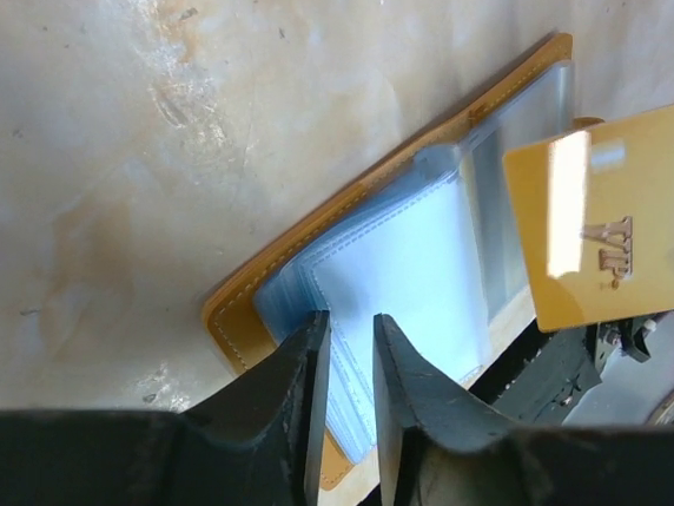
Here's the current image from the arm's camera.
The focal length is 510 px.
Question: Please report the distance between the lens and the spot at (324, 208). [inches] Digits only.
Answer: 5.5

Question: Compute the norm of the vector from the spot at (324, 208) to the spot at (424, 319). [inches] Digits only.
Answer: 2.1

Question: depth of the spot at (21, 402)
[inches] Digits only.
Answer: 4.2

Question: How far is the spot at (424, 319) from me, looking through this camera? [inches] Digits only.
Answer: 6.5

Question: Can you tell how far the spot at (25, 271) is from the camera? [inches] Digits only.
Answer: 3.8

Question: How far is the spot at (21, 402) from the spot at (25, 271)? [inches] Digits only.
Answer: 1.2

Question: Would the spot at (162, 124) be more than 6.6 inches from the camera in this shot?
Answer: No.

